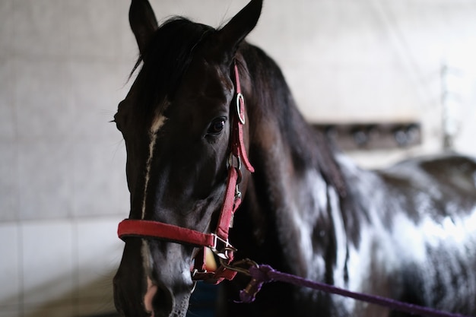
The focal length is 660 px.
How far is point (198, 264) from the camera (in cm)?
136.2
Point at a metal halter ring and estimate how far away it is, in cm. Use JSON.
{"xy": [239, 106], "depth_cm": 136.1}
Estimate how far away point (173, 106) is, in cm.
126.6
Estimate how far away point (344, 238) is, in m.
1.62
